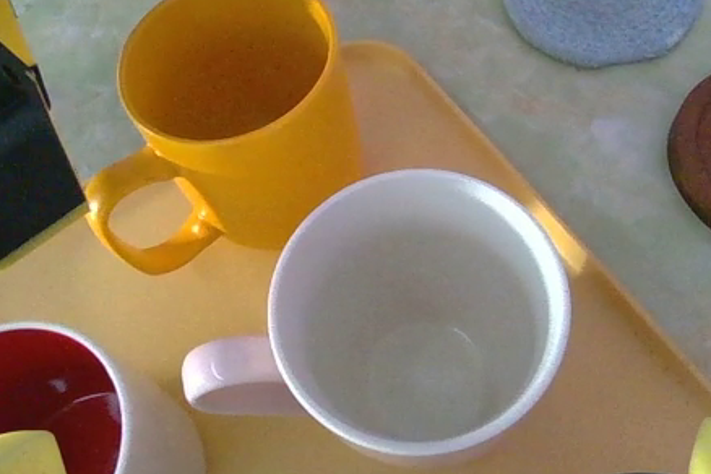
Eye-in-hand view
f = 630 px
direction to move the white cup near (x=419, y=302) to reach the yellow cup near (x=232, y=75), left or right: left
the on-screen vertical direction for getting the yellow cup near (x=232, y=75) to the white cup near (x=419, y=302) is down
